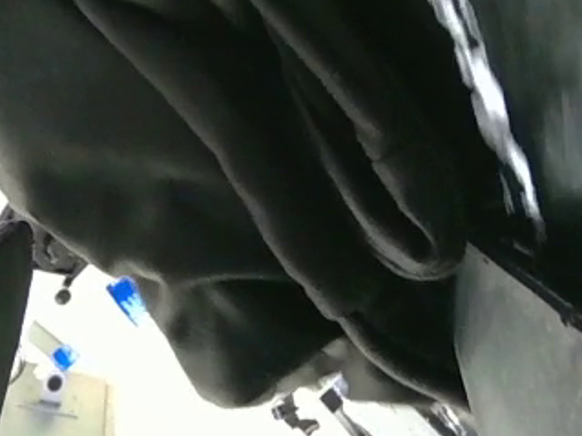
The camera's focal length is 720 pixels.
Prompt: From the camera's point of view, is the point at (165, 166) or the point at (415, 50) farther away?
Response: The point at (165, 166)

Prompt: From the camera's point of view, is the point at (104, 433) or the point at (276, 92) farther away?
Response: The point at (104, 433)

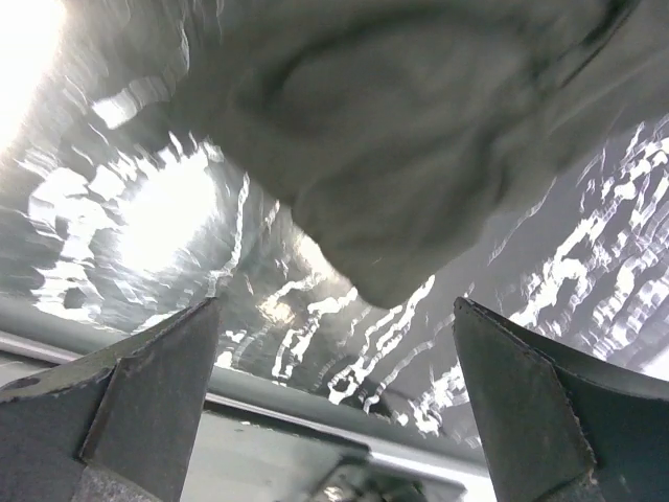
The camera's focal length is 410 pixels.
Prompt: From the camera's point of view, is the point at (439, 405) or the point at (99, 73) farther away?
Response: The point at (439, 405)

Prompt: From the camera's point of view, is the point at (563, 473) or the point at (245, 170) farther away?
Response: The point at (245, 170)

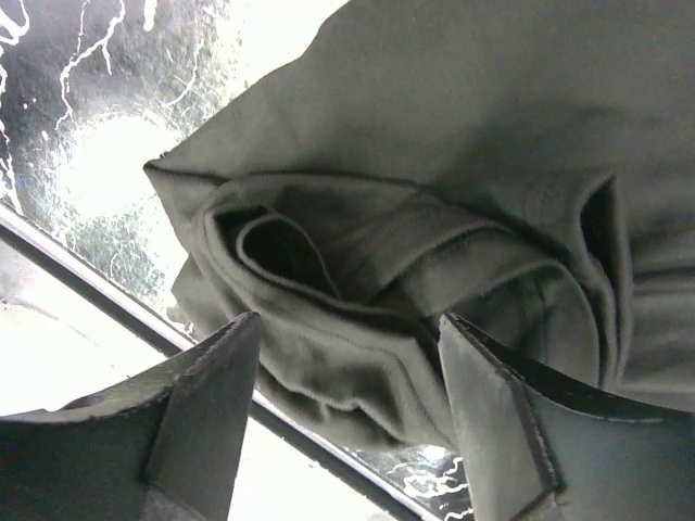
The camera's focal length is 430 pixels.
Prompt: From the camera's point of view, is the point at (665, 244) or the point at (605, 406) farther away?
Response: The point at (665, 244)

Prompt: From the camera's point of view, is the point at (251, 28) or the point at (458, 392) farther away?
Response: The point at (251, 28)

